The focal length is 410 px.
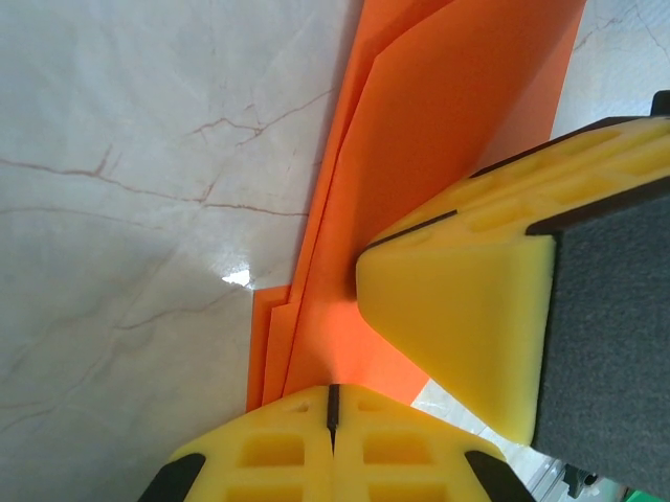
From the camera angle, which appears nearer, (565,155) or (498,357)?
(498,357)

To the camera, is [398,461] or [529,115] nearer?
[398,461]

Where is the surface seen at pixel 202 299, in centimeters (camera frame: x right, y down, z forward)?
(-2.0, 0.8, 6.6)

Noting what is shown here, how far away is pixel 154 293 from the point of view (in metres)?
0.06

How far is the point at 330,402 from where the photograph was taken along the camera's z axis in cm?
7.9

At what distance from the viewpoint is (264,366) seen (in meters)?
0.08

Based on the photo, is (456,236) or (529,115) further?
(529,115)

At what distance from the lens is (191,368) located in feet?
0.22

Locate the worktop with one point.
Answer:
(137, 209)

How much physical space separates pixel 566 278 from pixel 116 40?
0.06 m

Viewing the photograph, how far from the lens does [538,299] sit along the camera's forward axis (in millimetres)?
56

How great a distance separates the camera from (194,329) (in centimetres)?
6.7

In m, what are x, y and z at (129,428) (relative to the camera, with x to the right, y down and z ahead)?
(-0.031, 0.027, 0.064)

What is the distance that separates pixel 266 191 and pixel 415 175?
1.49 inches

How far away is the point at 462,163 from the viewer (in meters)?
0.10

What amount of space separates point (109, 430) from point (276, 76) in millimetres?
60

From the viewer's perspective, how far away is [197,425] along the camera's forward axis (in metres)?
0.07

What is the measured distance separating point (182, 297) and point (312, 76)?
0.04m
